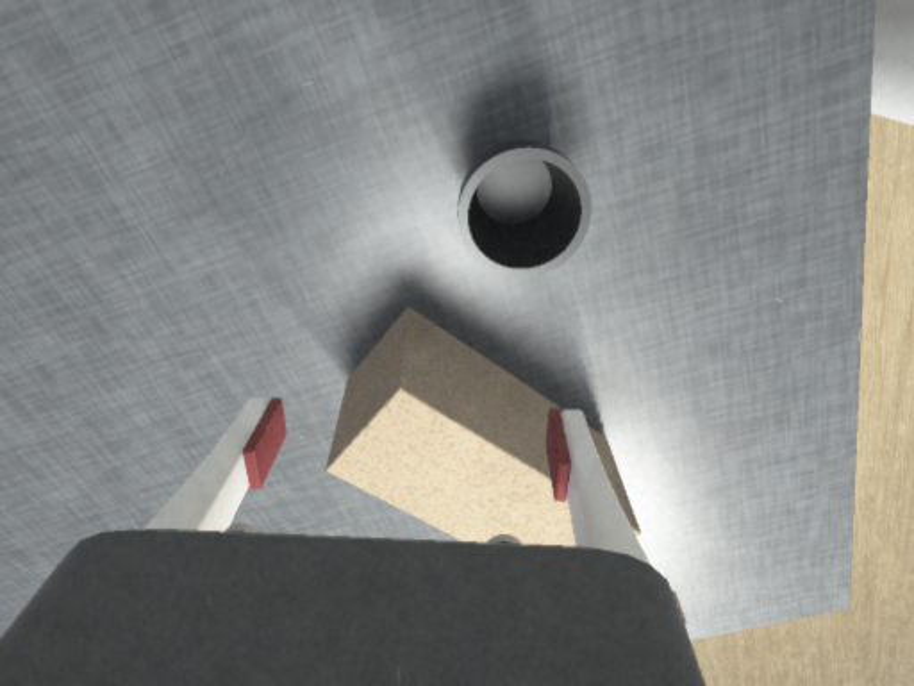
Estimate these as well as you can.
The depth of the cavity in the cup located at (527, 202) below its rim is 5 cm.
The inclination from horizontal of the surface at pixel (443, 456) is 0 degrees.
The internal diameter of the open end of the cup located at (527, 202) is 5 cm.
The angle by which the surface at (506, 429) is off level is 90 degrees.
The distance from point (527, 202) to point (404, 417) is 13 cm.
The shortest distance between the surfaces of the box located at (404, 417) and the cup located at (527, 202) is 6 cm.
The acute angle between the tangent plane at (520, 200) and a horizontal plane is 0 degrees.
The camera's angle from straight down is 32 degrees.
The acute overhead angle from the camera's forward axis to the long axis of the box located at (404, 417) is 50 degrees.
